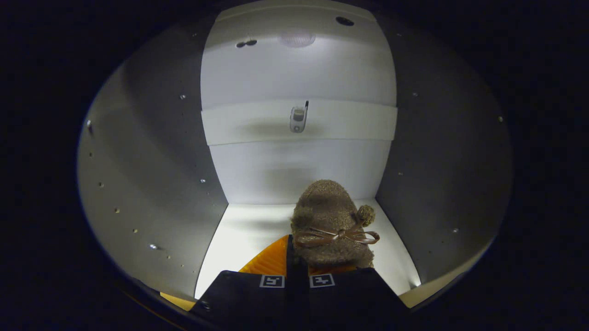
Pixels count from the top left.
The real-world distance between the spot at pixel 334,166 and the spot at pixel 208,223 is approximately 253 mm.
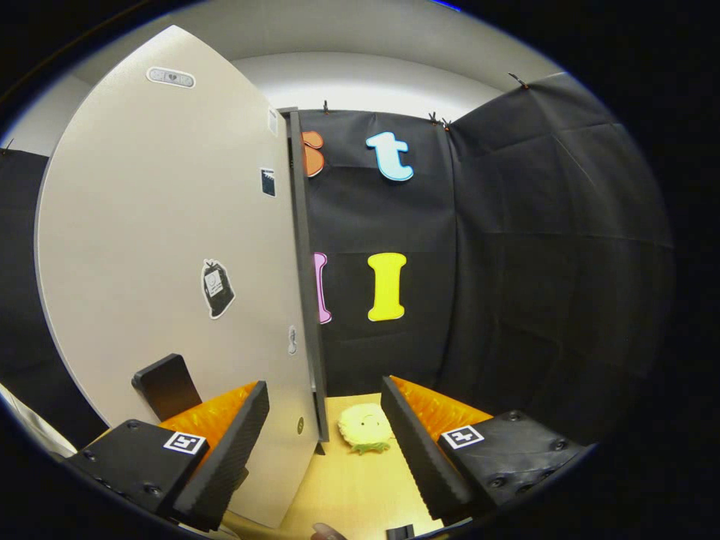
The real-world distance between the spot at pixel 345,382 and the spot at pixel 505,376 is approximately 664 mm.
